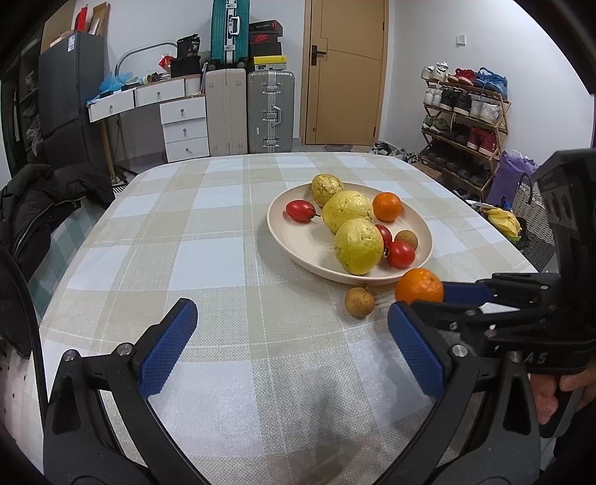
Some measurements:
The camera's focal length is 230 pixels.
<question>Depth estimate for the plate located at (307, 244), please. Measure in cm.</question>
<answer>30.0 cm</answer>
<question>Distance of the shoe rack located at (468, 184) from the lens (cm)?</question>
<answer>142.5 cm</answer>
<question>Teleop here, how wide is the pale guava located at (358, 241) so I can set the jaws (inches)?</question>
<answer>2.2 in</answer>
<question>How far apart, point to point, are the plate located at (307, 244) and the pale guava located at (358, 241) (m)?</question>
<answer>0.085 m</answer>
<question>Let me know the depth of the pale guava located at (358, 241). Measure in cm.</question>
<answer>23.1 cm</answer>
